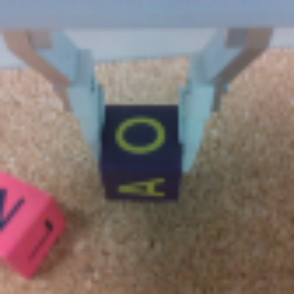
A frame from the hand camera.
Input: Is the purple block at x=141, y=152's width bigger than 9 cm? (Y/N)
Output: N
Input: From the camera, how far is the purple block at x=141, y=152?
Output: 18.2 cm
